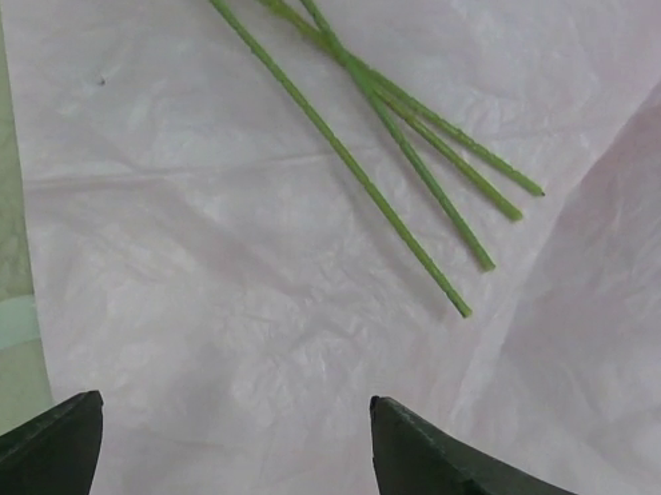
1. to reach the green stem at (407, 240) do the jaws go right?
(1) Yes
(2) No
1
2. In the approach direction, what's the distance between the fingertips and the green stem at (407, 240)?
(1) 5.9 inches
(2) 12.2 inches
1
